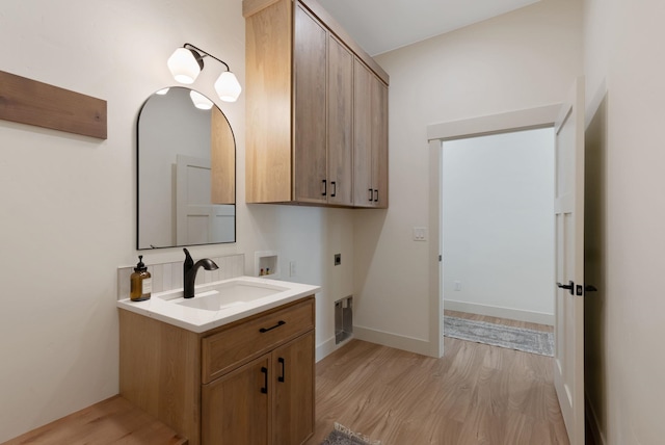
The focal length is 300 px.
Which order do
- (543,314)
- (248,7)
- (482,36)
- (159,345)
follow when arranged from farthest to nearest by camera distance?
(543,314) > (482,36) > (248,7) > (159,345)

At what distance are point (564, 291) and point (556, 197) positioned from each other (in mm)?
697

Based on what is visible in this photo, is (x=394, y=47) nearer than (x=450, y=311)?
Yes

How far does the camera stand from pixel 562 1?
2.27 meters

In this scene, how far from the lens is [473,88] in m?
2.62

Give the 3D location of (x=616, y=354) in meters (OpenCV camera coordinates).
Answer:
(1.30, 0.60, 1.39)

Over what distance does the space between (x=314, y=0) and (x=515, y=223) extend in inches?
131

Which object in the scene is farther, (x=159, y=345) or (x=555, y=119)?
(x=555, y=119)

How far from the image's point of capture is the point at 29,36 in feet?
3.78

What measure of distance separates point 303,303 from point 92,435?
0.95 meters

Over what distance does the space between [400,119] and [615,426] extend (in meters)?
2.56

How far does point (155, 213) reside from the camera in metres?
1.53

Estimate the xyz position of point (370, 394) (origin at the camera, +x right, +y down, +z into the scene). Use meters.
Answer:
(0.27, 1.24, 2.19)

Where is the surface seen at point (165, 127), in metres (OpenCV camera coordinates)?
(-0.86, -0.49, 1.57)

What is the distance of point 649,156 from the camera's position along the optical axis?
104 centimetres

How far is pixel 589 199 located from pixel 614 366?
1048 millimetres

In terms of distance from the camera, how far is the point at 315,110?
1.98 metres

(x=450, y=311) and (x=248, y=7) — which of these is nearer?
(x=248, y=7)

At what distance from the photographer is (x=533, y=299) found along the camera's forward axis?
367 cm

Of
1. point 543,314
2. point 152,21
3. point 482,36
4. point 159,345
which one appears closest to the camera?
point 159,345

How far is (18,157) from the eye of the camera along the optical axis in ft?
3.67

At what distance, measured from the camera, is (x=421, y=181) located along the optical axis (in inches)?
112

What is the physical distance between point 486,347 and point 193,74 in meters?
3.30
